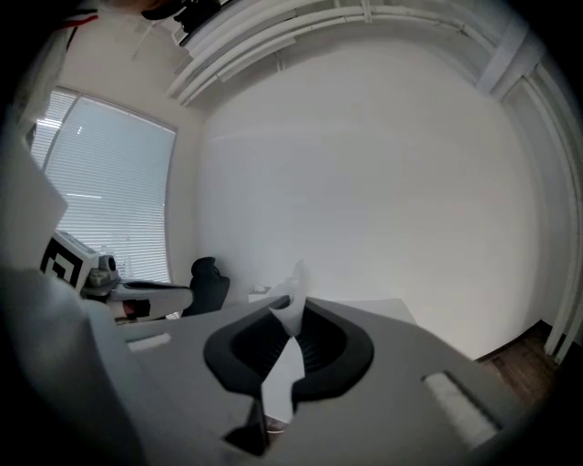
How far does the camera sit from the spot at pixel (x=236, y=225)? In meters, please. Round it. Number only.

0.92

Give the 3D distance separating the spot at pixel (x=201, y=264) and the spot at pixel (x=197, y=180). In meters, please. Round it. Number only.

0.84

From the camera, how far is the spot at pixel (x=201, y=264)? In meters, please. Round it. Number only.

0.92

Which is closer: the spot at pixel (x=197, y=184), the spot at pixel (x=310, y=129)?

spot at pixel (x=310, y=129)

